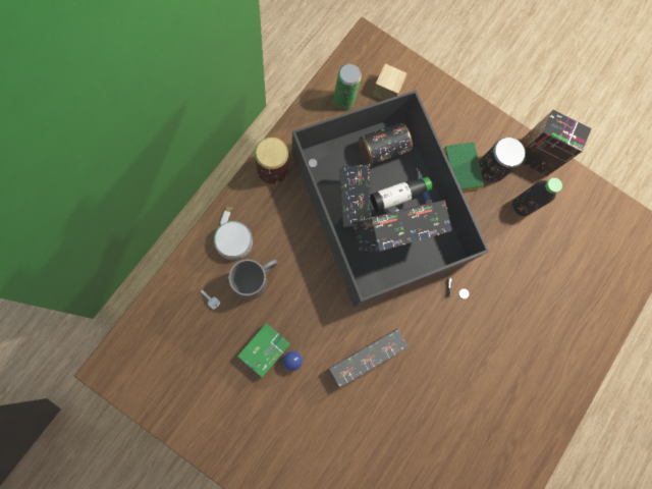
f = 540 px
Input: If I'm looking through this camera, how far away is the ball seen at [292, 361]? Roughly is fine.
Output: ~1.2 m
Input: Can you tell how far the surface at [373, 347] is from the camera? Roughly is fine.
Output: ~1.2 m
Input: What's the range from the camera to the surface at [234, 314]? Roughly is fine.
Output: ~1.2 m
Input: Find the distance between the cube seen at [389, 83] and the camera. Roughly is fine.
Output: ~1.3 m
Input: What's the camera depth reading for the box seen at [264, 349]? Roughly is fine.
Output: ~1.2 m
Input: Tell me which of the surface at [520, 111] and the surface at [468, 232] is more distant from the lens.
Output: The surface at [520, 111]
